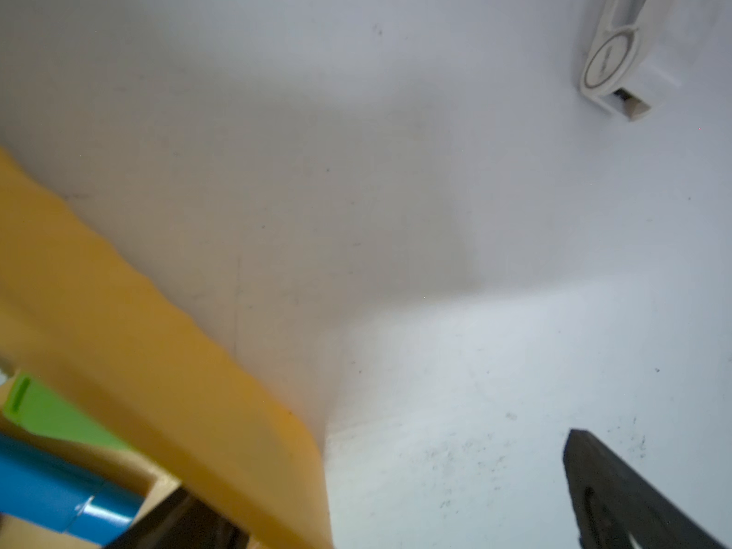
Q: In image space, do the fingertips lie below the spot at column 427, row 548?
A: No.
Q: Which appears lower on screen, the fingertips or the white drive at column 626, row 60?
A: The fingertips.
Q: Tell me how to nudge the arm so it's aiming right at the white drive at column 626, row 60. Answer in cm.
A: 8.5 cm to the right; 10.2 cm up.
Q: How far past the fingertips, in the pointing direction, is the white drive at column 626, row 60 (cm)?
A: Approximately 8.2 cm.
